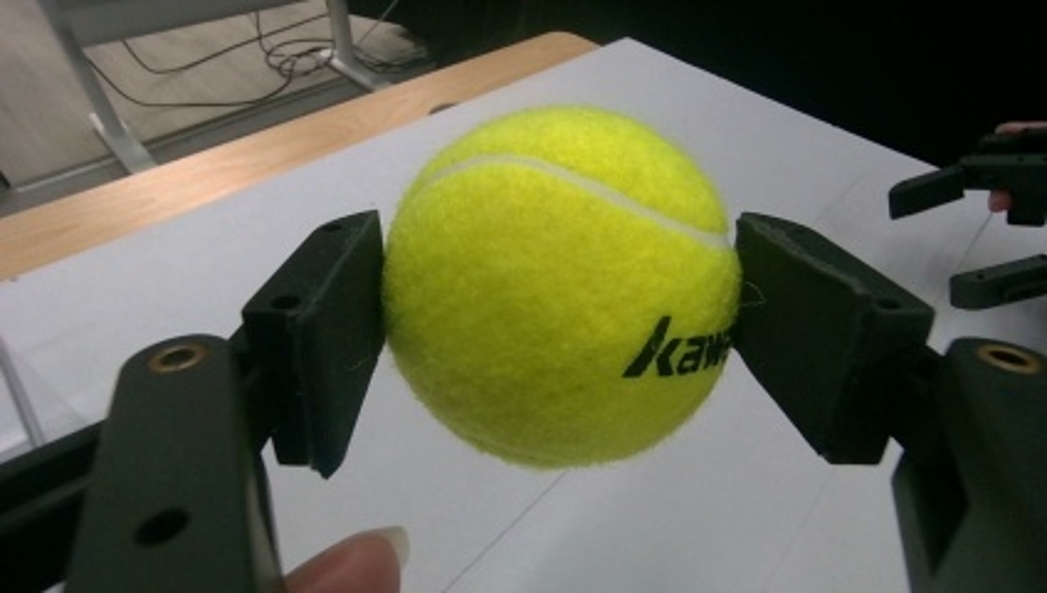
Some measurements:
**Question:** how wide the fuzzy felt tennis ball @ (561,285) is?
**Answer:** around 0.054m

